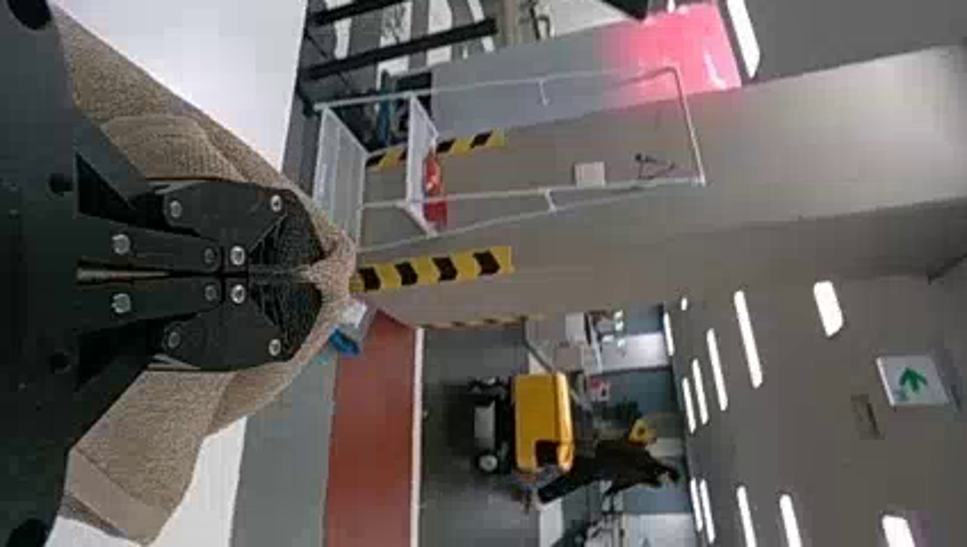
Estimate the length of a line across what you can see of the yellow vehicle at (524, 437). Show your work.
Actual span ≈ 72.0 cm
Opposite edges: (519, 377), (527, 473)
Span in pixels = √((527 - 519)² + (473 - 377)²) = 96 px
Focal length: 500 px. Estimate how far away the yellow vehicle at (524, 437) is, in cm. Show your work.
Depth = focal length × actual span / span in pixels = 500 × 72.0 / 96 = 375.0 cm
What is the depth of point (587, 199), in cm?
209.2
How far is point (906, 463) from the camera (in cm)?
278.6
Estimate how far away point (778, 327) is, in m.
4.749
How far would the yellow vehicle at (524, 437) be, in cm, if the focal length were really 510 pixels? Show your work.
Depth = focal length × actual span / span in pixels = 510 × 72.0 / 96 = 382.5 cm
